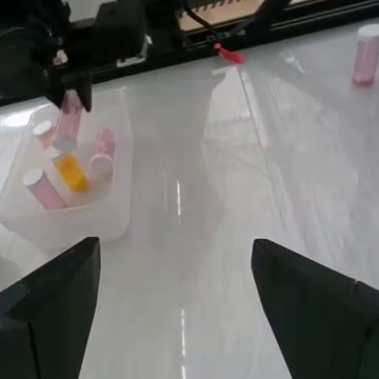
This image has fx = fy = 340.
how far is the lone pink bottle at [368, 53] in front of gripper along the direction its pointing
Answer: 305 mm
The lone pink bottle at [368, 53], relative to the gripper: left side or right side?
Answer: Right
